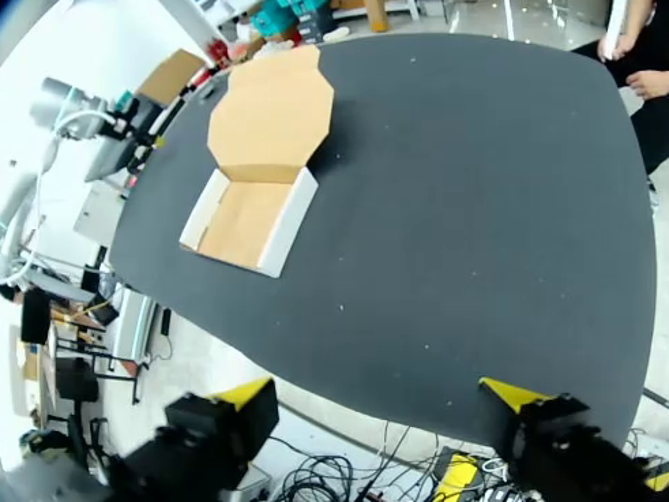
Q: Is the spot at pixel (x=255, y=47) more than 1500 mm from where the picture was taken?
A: yes
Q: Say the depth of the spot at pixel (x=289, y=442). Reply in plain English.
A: Seen from the camera, the spot at pixel (x=289, y=442) lies at a depth of 907 mm.
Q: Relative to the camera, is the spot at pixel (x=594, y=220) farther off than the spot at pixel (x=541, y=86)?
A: no
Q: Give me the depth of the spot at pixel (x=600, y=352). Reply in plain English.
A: The distance from the camera to the spot at pixel (x=600, y=352) comes out to 177 mm.
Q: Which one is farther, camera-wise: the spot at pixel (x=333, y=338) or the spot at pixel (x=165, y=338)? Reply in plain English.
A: In terms of distance to the camera, between the spot at pixel (x=333, y=338) and the spot at pixel (x=165, y=338) the larger belongs to the spot at pixel (x=165, y=338).
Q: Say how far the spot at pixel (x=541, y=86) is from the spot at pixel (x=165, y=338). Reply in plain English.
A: The spot at pixel (x=165, y=338) lies at a distance from the spot at pixel (x=541, y=86) of about 2054 mm.
